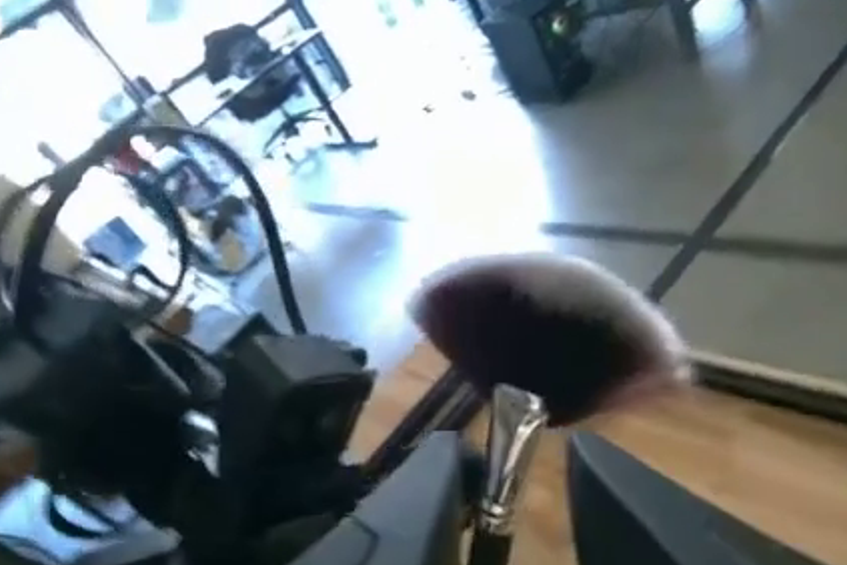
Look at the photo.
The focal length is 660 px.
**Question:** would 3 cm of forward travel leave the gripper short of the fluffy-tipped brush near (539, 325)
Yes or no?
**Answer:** yes

